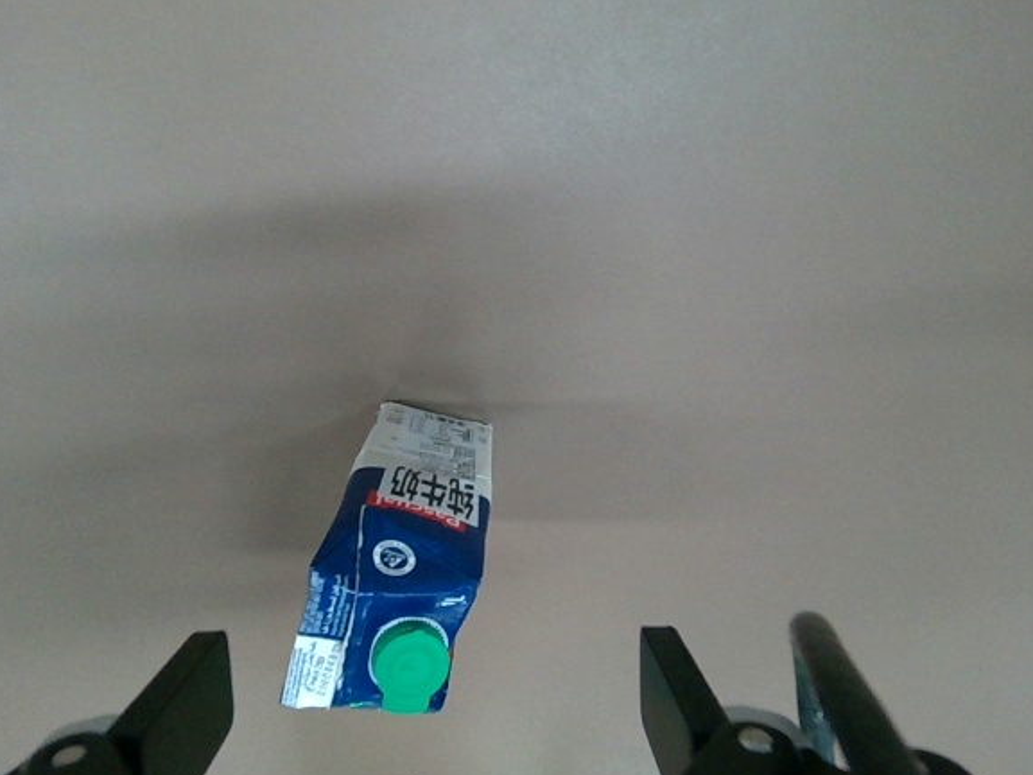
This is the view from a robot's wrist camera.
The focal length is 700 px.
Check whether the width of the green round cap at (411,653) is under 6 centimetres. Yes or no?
Yes
